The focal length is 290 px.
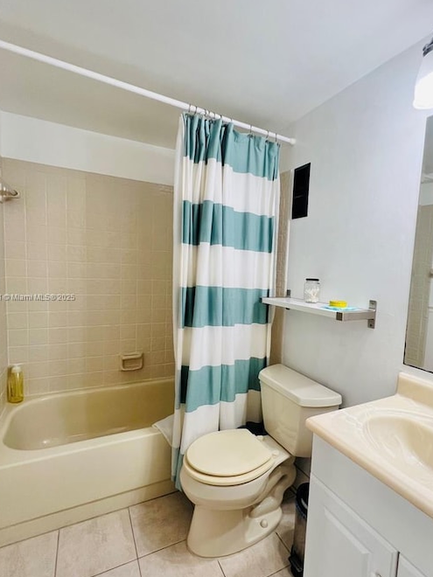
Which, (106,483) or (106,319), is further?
(106,319)

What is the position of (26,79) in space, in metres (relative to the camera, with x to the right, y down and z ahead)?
(-0.93, -1.03, 1.57)

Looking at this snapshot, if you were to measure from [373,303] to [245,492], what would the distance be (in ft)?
3.31

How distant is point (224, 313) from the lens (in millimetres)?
1606

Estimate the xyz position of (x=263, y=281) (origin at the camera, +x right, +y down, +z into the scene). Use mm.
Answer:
(290, -41, 1748)

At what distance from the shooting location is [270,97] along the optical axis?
61.5 inches

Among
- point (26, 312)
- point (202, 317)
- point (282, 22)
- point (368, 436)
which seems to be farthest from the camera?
point (26, 312)

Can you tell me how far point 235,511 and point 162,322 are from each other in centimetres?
142

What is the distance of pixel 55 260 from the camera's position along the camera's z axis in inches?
82.6

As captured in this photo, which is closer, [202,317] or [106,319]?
[202,317]

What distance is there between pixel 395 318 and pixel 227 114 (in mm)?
1480

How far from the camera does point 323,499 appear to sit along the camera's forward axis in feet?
3.03

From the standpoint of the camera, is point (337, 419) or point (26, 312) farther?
point (26, 312)

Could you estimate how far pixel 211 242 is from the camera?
1.56 metres

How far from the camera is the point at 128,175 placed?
2.24m

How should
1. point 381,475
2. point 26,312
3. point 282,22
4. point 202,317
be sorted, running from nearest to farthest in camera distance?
1. point 381,475
2. point 282,22
3. point 202,317
4. point 26,312

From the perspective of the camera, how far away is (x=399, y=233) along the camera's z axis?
1172 mm

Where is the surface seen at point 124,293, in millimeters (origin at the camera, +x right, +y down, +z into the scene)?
(-685, 43, 2298)

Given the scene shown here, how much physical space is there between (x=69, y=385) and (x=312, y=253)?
75.0 inches

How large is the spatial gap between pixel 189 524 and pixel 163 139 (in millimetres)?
2408

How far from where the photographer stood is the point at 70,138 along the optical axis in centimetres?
209

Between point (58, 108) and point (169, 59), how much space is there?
2.90ft

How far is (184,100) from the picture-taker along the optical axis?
65.6 inches
